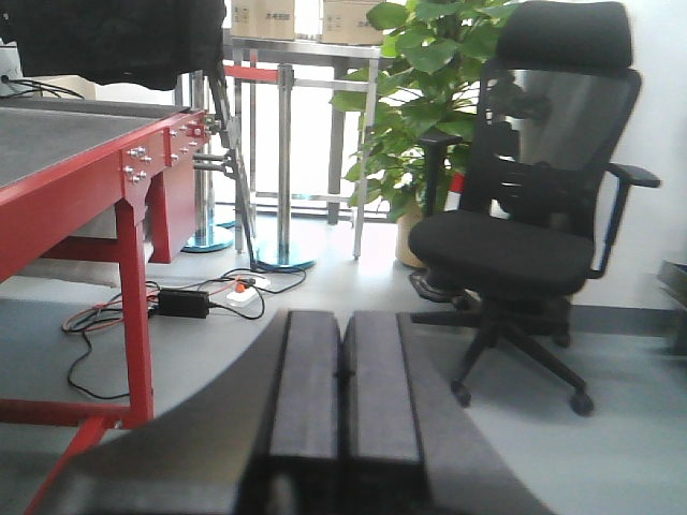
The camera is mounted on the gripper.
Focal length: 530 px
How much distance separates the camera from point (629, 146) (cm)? 174.1 centimeters
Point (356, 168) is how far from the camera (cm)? 231.5 centimeters
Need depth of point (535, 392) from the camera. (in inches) 62.8 inches
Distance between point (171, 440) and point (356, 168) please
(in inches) 89.4 inches
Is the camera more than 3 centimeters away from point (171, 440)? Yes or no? yes
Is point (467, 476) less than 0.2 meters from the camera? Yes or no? yes
